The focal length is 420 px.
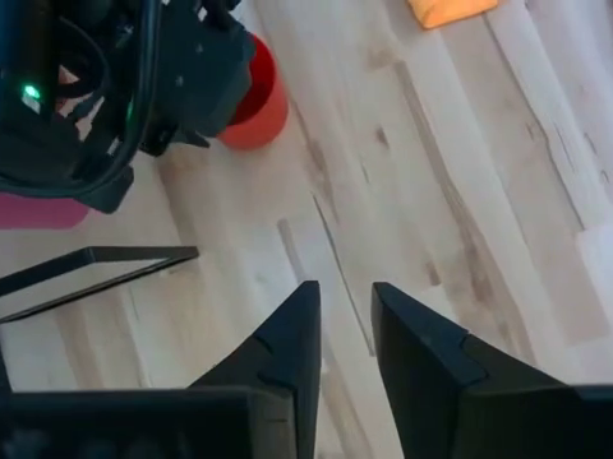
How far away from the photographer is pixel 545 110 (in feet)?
1.324

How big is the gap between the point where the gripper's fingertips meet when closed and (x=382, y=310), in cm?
1.3

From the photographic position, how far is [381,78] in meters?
0.423

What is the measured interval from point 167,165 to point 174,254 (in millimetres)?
122

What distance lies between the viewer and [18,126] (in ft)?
0.478

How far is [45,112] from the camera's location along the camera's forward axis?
153 millimetres

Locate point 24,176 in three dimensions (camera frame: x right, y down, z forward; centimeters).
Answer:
(-12.1, -2.3, 17.9)

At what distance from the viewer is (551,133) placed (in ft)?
1.317

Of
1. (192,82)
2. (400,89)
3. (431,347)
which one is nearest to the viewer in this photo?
(431,347)

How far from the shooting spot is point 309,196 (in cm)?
42.1

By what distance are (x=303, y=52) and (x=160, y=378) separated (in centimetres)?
36.6

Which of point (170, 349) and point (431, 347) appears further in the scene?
point (170, 349)

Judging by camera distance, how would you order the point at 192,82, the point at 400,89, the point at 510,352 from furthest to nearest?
the point at 400,89, the point at 510,352, the point at 192,82

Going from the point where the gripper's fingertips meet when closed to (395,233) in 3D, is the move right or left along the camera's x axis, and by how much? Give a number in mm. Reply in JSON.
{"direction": "right", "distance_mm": 75}

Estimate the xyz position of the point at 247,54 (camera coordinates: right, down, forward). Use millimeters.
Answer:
(-32, -95, 224)

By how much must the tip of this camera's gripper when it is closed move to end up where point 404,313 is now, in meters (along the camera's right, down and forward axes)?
(0.008, -0.001, -0.022)

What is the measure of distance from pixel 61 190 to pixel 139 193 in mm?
202

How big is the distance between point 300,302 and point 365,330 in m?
0.331

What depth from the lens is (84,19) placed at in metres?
0.185

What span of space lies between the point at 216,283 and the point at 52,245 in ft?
0.515

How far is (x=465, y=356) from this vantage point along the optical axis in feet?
0.222

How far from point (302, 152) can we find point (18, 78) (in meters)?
0.300

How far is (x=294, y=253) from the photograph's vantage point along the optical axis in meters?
0.418

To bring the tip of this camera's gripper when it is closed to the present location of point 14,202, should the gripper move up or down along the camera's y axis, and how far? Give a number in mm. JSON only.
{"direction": "up", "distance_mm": 38}

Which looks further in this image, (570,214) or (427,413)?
(570,214)

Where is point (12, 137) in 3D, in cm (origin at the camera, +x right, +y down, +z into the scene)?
(-10.6, -3.3, 14.9)
